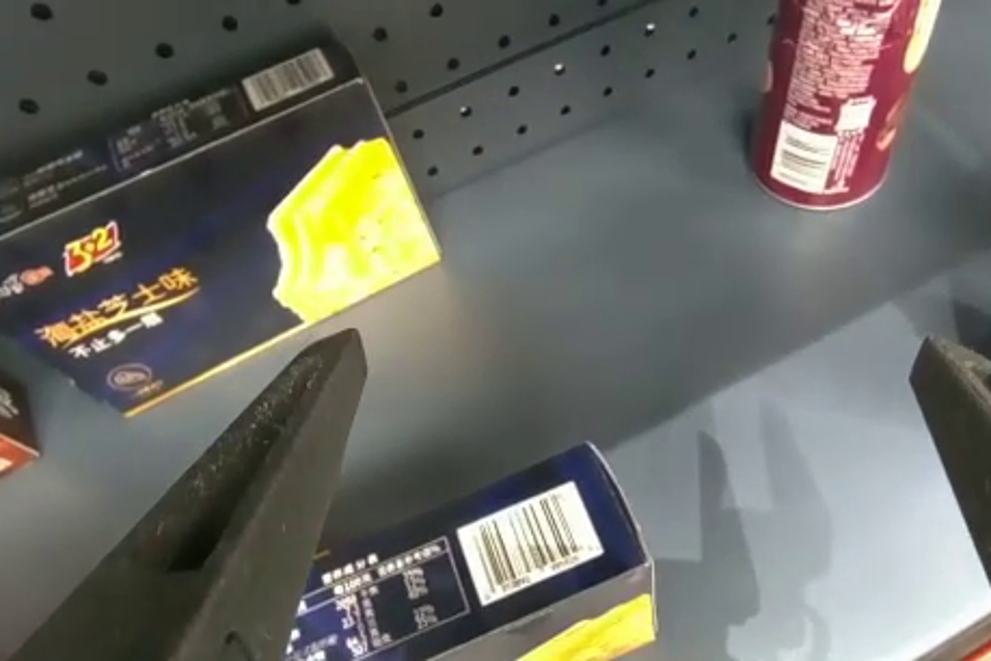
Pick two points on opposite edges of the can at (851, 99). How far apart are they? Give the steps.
Physical span: about 5.7 cm
Edges: (768, 82), (905, 111)
Span in pixels = sqrt((905 - 768)^2 + (111 - 82)^2) = 140 px
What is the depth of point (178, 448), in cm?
30.7
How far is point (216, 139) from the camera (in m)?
0.243
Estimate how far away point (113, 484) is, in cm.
30.1
